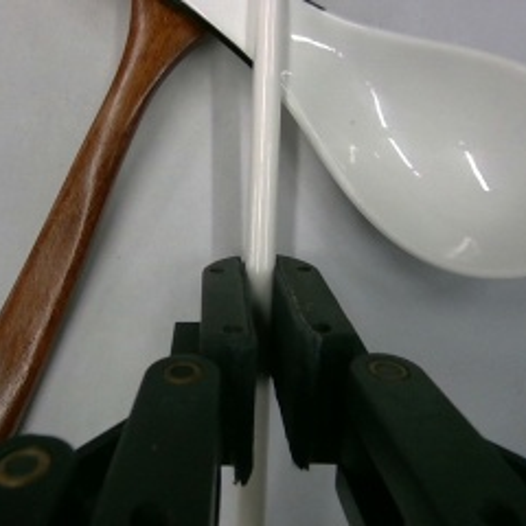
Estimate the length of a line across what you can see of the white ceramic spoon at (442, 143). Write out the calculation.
Actual size ≈ 4.3 cm
Endpoints: (412, 254), (469, 49)
Size in the image = √((469 − 412)² + (254 − 49)²) = 213 px
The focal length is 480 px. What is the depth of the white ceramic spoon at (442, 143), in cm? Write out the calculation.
Distance = focal length × actual size ÷ size in the image = 480 × 4.3 ÷ 213 = 9.7 cm
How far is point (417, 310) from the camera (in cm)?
10.9
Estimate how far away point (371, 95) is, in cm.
9.7
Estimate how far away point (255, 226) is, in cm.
9.7
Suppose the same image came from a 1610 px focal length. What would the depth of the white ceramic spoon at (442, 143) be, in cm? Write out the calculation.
Distance = focal length × actual size ÷ size in the image = 1610 × 4.3 ÷ 213 = 32.5 cm
